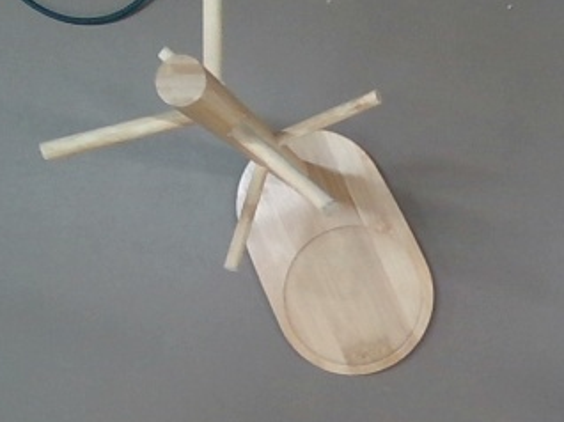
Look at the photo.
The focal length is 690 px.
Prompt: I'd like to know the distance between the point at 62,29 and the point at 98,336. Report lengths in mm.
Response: About 277 mm

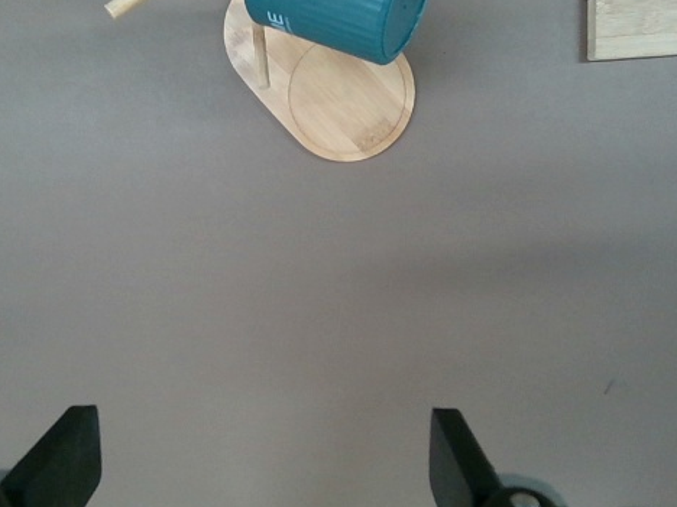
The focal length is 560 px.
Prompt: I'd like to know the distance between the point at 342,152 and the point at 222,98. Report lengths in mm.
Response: About 138 mm

